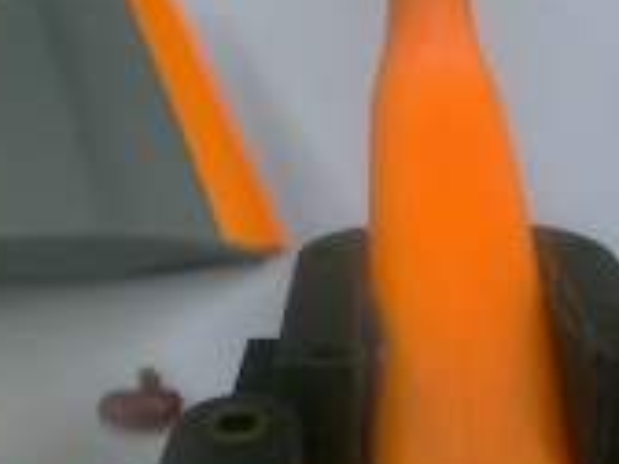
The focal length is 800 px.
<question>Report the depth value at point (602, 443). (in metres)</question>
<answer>roughly 0.073 m</answer>
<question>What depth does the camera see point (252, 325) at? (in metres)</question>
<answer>roughly 0.182 m</answer>
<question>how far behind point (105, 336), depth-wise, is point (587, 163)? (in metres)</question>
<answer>roughly 0.050 m</answer>
